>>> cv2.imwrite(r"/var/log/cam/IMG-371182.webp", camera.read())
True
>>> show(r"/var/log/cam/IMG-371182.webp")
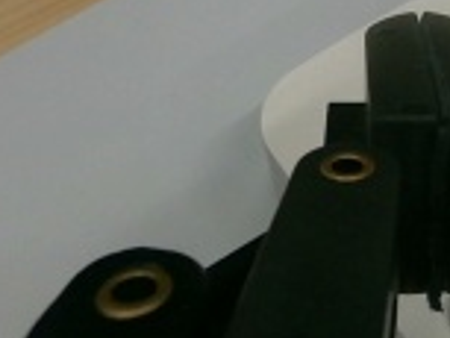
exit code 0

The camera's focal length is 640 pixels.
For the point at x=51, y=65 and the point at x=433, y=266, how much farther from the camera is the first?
12.9 cm

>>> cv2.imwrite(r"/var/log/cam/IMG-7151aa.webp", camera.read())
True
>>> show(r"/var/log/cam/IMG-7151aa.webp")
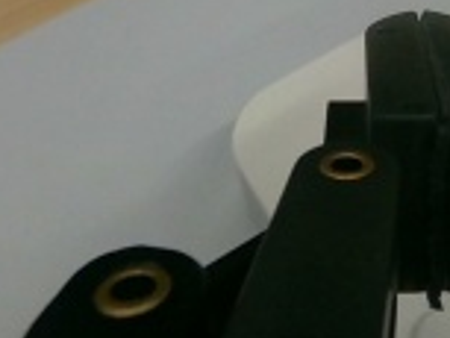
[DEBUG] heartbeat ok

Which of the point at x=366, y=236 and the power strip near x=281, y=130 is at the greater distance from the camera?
The power strip near x=281, y=130

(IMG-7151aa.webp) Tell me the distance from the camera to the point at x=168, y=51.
20.4 cm

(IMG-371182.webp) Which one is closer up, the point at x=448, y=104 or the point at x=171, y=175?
The point at x=448, y=104

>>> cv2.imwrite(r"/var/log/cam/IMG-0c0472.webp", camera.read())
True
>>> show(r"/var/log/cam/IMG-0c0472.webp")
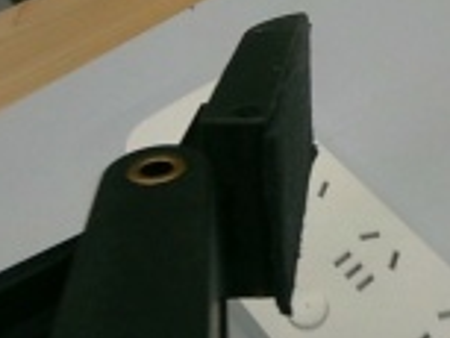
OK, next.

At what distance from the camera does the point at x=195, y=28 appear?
37.0 cm

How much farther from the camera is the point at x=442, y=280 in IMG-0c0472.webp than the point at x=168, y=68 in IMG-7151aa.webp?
3.0 cm

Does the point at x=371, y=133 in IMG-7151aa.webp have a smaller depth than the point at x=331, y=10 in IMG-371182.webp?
Yes

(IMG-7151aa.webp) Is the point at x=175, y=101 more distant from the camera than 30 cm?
No

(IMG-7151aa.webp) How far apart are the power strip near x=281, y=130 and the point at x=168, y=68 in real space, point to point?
6.1 cm

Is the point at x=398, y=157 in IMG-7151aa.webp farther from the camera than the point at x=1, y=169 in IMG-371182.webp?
No

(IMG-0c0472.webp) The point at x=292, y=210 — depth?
9.4 cm

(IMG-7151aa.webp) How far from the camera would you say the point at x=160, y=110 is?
19.5 cm

